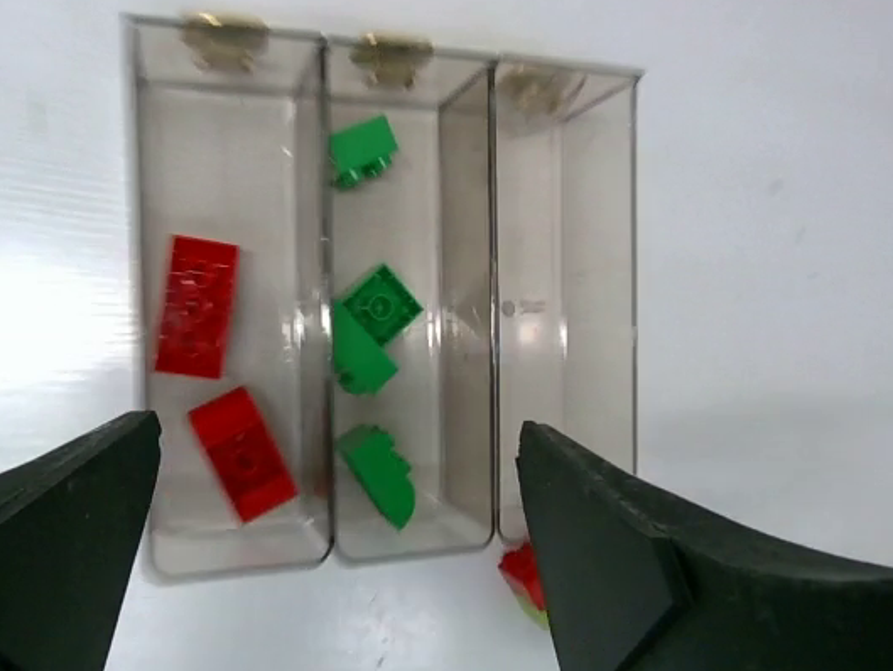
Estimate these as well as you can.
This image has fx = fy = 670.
Q1. Assuming the lens faces north, is the red lego @ (228, 425) east or west of the green brick @ (378, 301)?
A1. west

Q2. To start with the leftmost of the two items in the image, which should the arm pick up, the red lego @ (228, 425) or the green lego @ (363, 149)?
A2. the red lego

Q3. With a gradient filter shading the upper part of the frame, which of the red lego @ (228, 425) or the green brick @ (378, 301) receives heavier shading?
A3. the green brick

